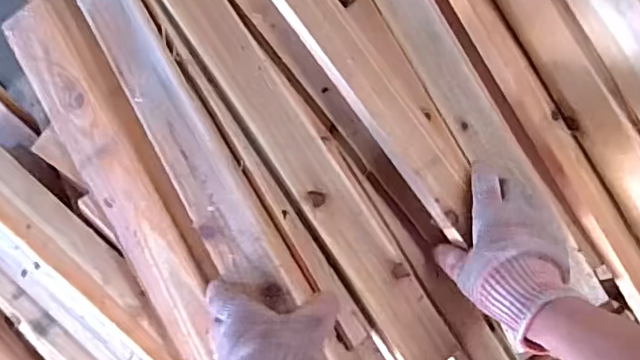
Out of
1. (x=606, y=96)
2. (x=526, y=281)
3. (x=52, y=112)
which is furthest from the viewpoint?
(x=52, y=112)

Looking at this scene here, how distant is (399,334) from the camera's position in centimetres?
50.1

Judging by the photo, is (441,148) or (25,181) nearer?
(441,148)

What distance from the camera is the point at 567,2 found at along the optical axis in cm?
50.1

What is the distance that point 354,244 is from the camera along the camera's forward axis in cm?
52.0

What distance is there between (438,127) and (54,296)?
1.362 feet

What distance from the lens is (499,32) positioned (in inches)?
21.53

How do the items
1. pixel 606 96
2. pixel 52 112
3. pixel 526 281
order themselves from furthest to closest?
pixel 52 112 → pixel 606 96 → pixel 526 281

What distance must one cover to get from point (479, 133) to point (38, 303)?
47.6 cm

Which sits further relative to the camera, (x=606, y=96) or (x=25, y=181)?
(x=25, y=181)

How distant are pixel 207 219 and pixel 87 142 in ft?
0.495

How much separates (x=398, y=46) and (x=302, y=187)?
17.2cm

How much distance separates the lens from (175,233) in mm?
560

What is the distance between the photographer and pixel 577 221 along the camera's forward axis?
0.543 metres

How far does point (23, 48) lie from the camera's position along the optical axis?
59.3cm

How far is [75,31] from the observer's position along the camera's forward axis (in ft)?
2.001

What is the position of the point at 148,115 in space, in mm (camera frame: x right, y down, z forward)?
(-152, -58, 541)

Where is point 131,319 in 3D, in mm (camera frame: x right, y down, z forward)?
(-176, 133, 570)

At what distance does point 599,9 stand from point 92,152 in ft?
1.608

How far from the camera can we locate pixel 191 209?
20.68 inches

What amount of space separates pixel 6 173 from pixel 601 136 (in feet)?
1.966

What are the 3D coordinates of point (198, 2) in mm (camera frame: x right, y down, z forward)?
(-114, -171, 568)

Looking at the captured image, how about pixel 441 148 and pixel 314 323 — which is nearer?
pixel 314 323
